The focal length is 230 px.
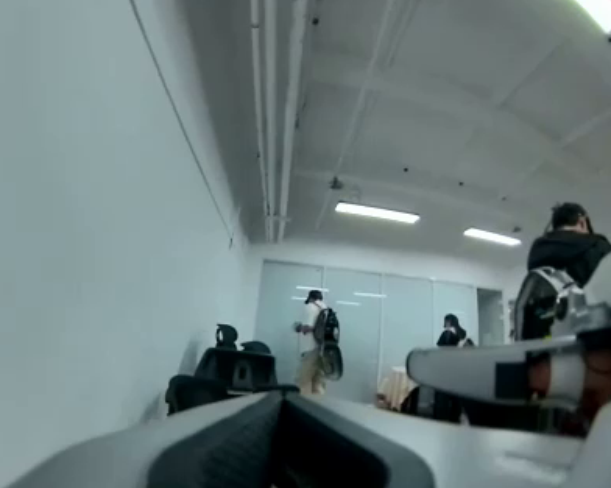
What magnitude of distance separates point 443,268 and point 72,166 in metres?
5.175

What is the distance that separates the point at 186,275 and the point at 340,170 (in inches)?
108.85

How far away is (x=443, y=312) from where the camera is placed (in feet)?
13.446

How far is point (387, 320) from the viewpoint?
3851 mm

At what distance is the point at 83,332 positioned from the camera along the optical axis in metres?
0.530

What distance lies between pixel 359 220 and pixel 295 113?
2.817m

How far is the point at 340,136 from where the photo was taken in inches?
120.79

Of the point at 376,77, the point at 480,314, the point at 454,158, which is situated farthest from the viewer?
the point at 480,314

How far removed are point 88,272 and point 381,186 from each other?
146.97 inches

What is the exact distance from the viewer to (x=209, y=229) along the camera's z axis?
183.6 cm

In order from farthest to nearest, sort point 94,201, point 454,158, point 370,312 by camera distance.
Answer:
point 370,312, point 454,158, point 94,201

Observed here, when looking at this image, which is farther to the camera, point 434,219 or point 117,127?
point 434,219

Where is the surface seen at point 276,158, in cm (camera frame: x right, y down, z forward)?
(-26.7, -84.4, 226.7)

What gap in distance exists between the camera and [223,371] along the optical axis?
2.668 ft

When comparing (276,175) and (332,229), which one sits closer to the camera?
(276,175)

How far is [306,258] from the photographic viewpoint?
12.832ft

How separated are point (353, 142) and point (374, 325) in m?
2.842

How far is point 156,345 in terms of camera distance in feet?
3.345

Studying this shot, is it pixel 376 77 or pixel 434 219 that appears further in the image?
pixel 434 219

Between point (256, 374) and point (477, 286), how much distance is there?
5.246 meters

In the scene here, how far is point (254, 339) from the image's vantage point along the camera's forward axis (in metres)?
3.329

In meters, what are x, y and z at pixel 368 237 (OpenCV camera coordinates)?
(1.127, -0.122, 4.225)

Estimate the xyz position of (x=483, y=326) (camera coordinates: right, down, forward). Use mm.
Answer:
(3956, 1642, 4400)
